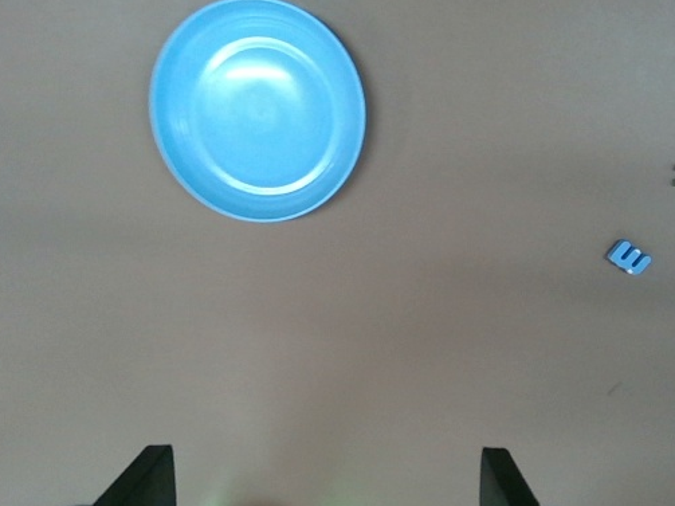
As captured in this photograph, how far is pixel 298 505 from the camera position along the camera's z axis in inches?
25.80

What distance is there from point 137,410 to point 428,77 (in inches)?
19.98

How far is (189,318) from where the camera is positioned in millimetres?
590

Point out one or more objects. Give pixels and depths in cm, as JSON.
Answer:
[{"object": "blue plate", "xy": [256, 108], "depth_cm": 50.5}]

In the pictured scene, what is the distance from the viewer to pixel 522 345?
0.555 m

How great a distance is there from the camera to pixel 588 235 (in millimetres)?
511

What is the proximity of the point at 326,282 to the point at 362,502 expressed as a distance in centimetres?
30.1

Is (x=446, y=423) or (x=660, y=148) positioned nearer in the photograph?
(x=660, y=148)

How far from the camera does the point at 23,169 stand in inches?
21.98

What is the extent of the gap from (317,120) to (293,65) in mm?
53

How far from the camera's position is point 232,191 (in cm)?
52.6

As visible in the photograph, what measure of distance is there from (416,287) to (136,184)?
12.24 inches

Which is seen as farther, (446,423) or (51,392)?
(51,392)

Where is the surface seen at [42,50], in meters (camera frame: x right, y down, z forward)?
(-0.283, -0.194, 0.520)

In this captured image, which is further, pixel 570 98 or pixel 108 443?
pixel 108 443

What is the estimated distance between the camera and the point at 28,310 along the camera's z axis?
61.0 cm

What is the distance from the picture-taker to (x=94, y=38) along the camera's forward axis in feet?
1.675

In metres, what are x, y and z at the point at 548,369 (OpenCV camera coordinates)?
(0.234, 0.129, 0.560)
